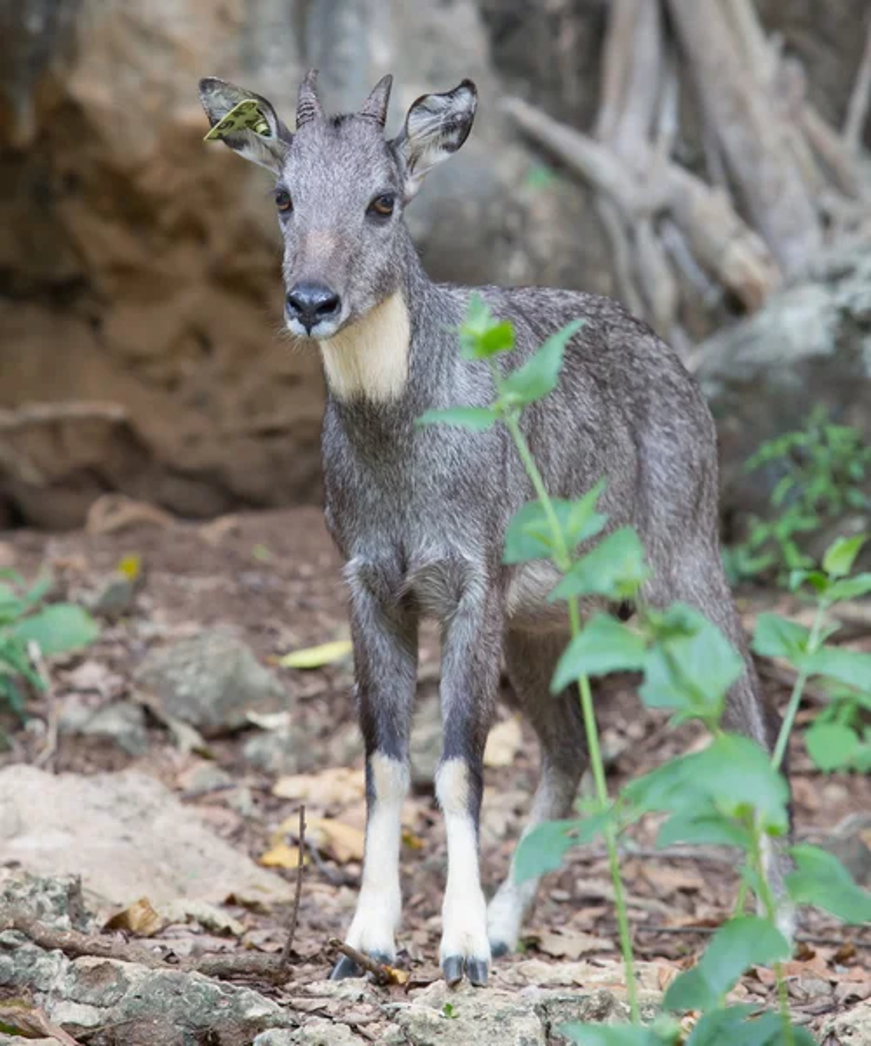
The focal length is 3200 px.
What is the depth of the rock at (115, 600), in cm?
1817.2
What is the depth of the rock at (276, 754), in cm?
1589.1
